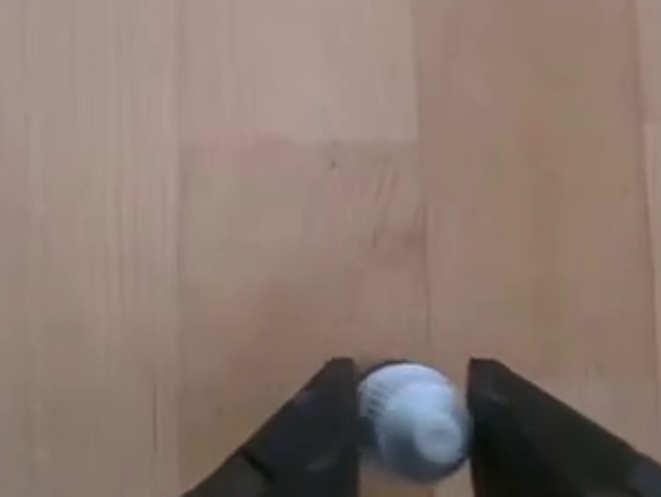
Comparing point [579, 230] with the white cap seen at [412, 420], the nearer to the camera is the white cap seen at [412, 420].
The depth gap between point [241, 471] and the farther point [399, 397] is 3 centimetres.
Relative to the camera, point [265, 174] sits at a depth of 14 centimetres.
